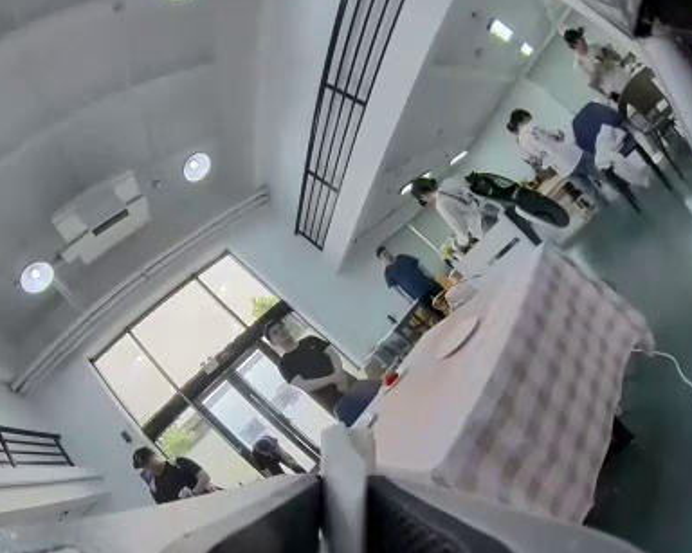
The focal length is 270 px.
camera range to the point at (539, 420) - 35.5 cm
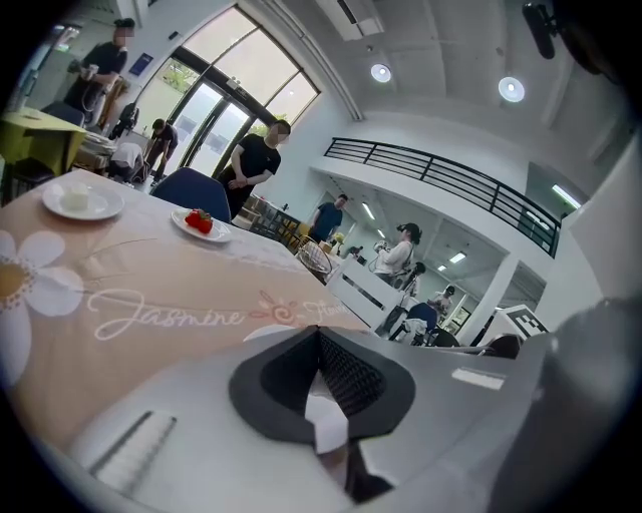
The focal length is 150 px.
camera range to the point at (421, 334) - 158.4 cm
